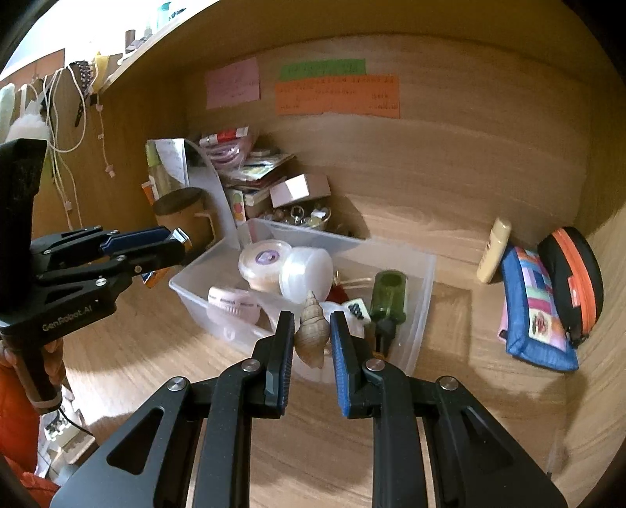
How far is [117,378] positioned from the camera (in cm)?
20.0

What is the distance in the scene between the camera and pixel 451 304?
0.888 ft

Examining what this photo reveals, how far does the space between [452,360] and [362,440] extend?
128mm

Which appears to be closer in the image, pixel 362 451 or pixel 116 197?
pixel 362 451

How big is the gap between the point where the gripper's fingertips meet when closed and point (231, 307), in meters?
0.12

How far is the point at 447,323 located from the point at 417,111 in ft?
0.90

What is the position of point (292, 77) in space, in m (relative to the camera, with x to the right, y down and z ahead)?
(-0.026, -0.285, 0.298)

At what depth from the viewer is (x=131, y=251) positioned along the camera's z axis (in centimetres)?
11.9

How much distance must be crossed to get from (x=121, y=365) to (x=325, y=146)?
0.43m

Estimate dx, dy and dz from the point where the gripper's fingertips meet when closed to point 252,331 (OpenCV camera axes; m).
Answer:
(-0.046, 0.020, 0.053)

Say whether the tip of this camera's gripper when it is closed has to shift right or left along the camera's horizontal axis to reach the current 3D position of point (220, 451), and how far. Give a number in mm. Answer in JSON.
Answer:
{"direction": "left", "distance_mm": 22}

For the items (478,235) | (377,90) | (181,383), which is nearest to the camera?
(181,383)

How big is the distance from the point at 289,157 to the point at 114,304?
1.147 ft

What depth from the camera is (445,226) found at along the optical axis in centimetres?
32.4

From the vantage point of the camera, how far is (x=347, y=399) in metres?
0.07

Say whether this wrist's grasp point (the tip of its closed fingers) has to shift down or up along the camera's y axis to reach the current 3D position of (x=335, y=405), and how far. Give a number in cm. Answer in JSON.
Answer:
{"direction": "down", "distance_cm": 9.5}

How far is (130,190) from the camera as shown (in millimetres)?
369

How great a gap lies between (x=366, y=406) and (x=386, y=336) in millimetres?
171

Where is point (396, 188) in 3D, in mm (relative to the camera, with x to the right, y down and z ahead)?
(130, -107, 334)

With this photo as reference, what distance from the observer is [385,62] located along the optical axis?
0.23 metres

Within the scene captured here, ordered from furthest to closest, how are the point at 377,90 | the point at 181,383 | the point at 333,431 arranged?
1. the point at 377,90
2. the point at 333,431
3. the point at 181,383

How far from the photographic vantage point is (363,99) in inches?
10.96

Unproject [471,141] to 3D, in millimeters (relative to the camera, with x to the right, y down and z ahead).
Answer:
(214, -157, 237)

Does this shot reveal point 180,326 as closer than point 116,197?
Yes

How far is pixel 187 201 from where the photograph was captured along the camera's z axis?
32.6 centimetres

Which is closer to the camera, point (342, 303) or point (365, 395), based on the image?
point (365, 395)

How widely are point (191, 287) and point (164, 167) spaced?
237 mm
